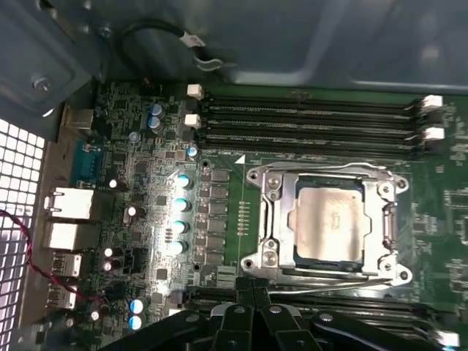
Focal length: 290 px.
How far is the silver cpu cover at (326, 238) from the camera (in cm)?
17.9
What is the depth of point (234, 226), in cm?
18.3
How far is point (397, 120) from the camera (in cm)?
18.7
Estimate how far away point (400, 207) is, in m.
0.18
